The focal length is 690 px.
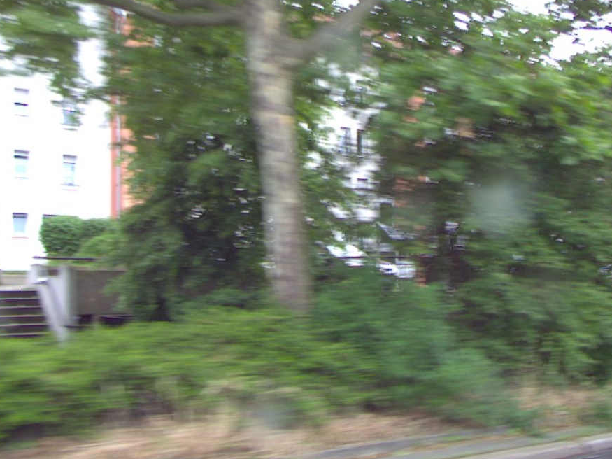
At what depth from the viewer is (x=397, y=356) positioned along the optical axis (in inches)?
229

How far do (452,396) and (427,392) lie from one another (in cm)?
87

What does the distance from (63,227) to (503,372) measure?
20131 millimetres

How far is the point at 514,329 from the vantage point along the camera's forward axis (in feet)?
25.0

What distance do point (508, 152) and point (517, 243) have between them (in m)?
0.95

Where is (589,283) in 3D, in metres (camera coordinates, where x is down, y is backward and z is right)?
(0.59, -7.85, 3.19)

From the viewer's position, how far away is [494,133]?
278 inches

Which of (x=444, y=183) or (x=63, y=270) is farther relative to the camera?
(x=63, y=270)

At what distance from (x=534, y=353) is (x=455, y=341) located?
1.24 metres

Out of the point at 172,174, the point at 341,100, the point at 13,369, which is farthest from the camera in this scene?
the point at 172,174

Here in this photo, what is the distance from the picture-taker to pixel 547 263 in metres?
7.57

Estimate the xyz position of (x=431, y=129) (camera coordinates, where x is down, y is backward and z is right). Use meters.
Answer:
(-0.89, -6.54, 1.17)

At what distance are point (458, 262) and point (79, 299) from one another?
11631 millimetres

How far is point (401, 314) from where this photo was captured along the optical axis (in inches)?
253

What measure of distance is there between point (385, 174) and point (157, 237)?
307 inches

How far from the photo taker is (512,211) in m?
7.10

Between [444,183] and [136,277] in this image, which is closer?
[444,183]

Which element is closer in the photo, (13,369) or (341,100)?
(13,369)

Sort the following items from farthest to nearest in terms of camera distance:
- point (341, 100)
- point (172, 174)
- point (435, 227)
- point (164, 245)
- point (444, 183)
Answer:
point (172, 174) → point (164, 245) → point (341, 100) → point (435, 227) → point (444, 183)

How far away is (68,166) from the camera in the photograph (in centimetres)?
3164

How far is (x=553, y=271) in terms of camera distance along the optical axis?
28.1ft

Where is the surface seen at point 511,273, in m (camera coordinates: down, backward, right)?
(0.45, -7.43, 2.19)

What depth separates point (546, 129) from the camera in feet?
24.4
